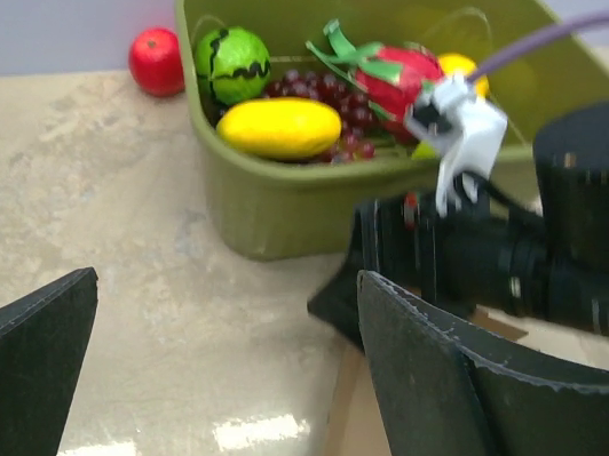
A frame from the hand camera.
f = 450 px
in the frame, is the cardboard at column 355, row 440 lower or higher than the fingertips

lower

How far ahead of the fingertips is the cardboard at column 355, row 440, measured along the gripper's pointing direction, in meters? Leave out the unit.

0.018

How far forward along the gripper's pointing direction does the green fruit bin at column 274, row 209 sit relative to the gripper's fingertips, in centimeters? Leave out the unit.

15.2

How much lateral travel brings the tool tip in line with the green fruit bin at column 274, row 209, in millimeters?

right 28

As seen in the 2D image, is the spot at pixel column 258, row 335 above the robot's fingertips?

no

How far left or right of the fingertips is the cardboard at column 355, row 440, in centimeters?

right 9.4

